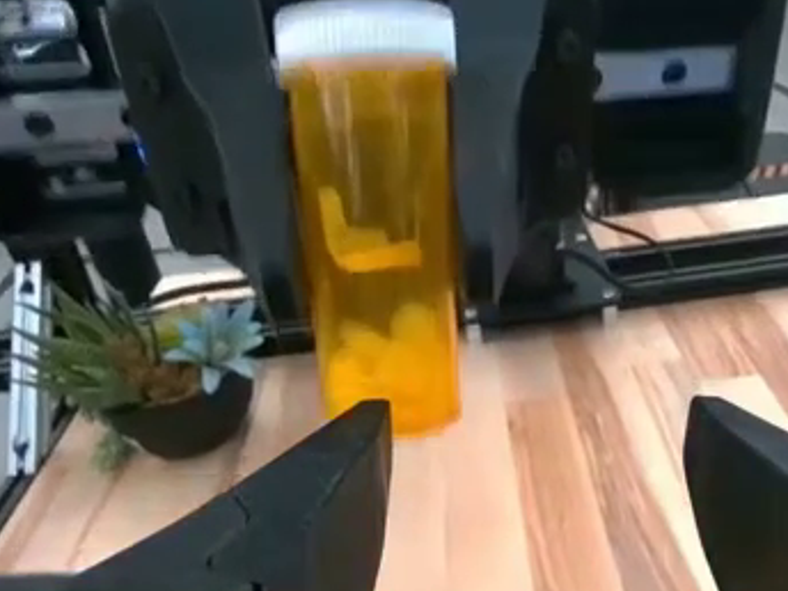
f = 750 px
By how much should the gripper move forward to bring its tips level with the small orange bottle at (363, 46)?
0.014 m
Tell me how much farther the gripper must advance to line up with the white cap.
0.013 m
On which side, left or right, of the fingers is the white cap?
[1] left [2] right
[1]
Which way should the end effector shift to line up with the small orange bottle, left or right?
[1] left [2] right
[1]
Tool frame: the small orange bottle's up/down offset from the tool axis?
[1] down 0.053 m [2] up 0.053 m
[2]
